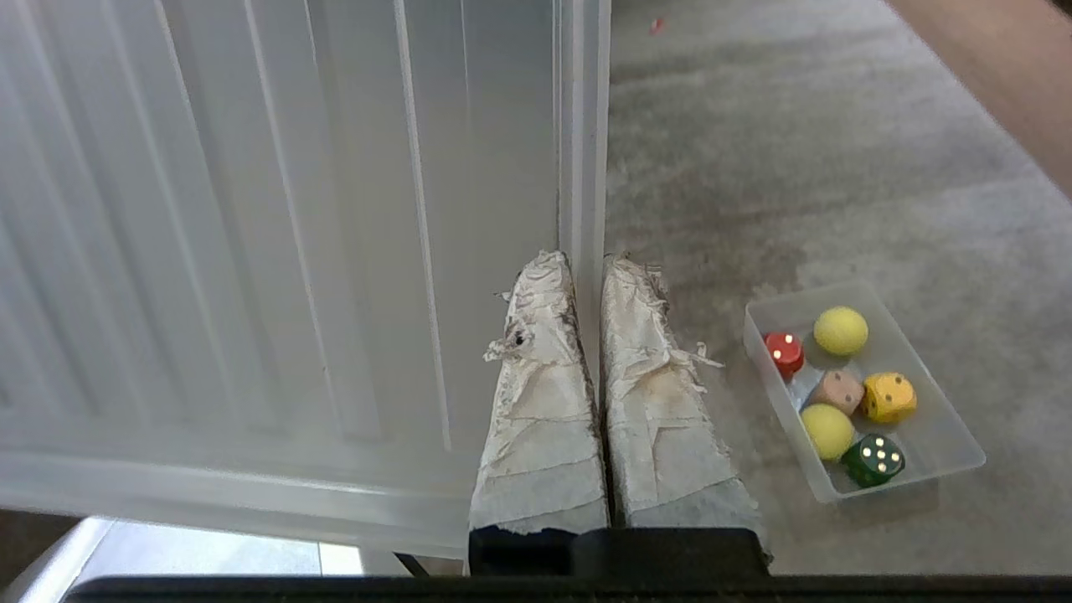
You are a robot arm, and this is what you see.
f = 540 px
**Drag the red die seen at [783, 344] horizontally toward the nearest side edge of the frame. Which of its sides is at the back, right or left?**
Left

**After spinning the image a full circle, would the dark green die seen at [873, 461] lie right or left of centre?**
Right

